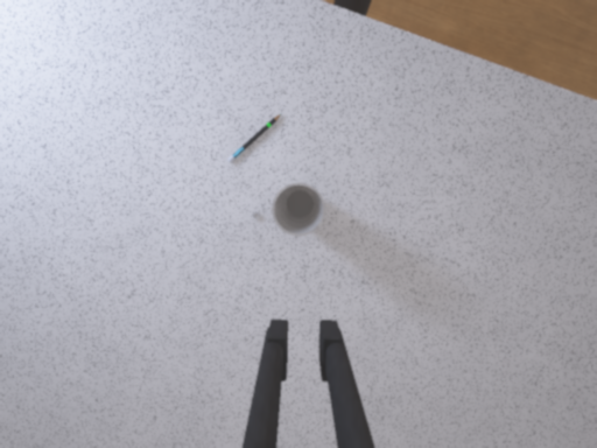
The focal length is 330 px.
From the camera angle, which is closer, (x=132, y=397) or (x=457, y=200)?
(x=457, y=200)

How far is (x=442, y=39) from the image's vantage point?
51.70 inches

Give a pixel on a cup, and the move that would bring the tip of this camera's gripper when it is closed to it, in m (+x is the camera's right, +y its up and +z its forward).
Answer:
(299, 209), offset (-0.001, 0.065, 0.383)

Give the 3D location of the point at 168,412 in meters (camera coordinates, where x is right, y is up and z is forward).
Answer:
(-0.222, -0.322, 0.563)

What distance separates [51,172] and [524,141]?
2.348 feet

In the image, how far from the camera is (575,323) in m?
0.523

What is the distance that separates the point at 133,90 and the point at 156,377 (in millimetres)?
461

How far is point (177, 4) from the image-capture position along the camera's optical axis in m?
0.471

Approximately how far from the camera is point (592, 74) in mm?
1318

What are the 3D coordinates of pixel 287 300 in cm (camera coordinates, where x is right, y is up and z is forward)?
(-1.8, -12.3, 53.0)

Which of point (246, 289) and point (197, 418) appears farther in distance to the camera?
point (197, 418)

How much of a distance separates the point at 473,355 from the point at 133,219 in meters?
0.587

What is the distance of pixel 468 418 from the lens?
21.70 inches

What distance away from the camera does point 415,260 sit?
0.515 m

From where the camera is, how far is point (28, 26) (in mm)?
480

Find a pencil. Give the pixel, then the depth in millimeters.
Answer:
(253,138), 488 millimeters

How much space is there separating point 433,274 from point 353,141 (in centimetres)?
24.1

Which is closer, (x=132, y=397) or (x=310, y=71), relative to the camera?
(x=310, y=71)

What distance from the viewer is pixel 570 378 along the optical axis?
537mm
